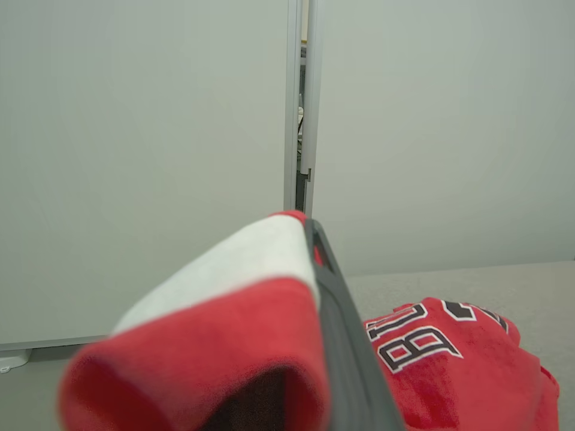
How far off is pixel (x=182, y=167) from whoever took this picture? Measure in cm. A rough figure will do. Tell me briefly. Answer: Pixel (x=182, y=167) appears at a camera distance of 66 cm.
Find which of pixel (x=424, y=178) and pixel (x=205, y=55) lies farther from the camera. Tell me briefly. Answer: Comparing pixel (x=205, y=55) and pixel (x=424, y=178), the more distant object is pixel (x=424, y=178).
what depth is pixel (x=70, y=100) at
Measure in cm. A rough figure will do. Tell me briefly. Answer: From where the picture was taken, pixel (x=70, y=100) is about 58 cm away.
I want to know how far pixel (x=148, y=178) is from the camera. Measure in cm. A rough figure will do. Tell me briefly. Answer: The range from the camera to pixel (x=148, y=178) is 65 cm.
